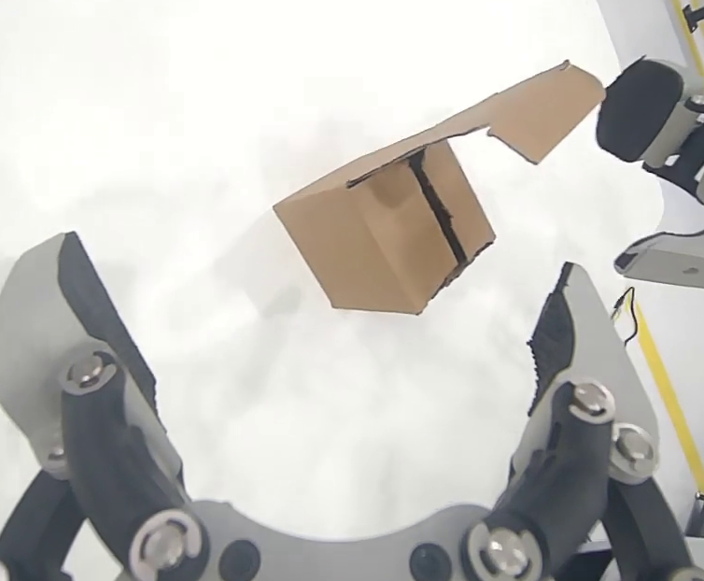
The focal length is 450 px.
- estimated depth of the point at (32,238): 20.0 centimetres
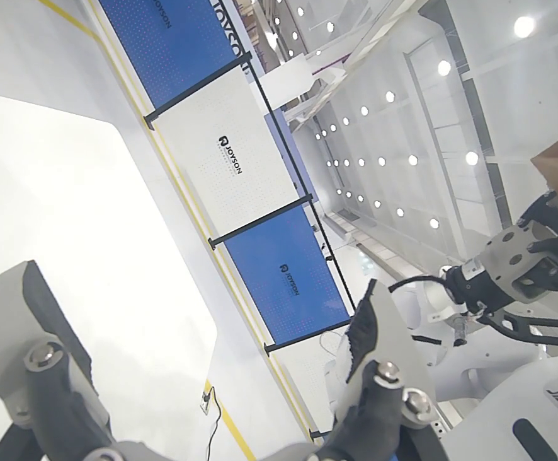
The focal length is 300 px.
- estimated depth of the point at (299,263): 332.9 centimetres
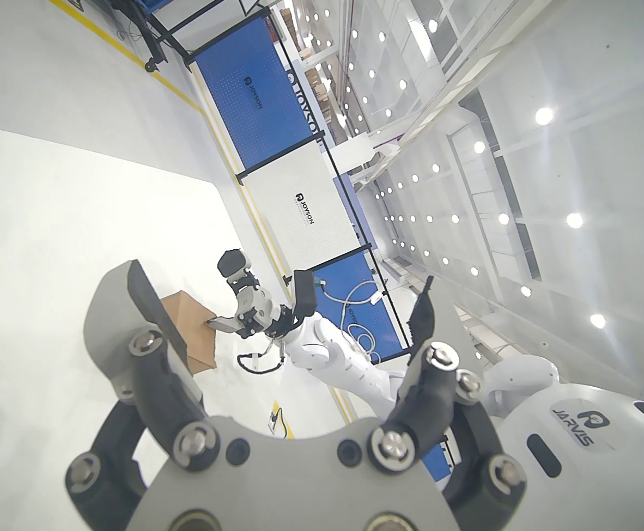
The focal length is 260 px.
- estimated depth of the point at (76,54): 115.8 centimetres
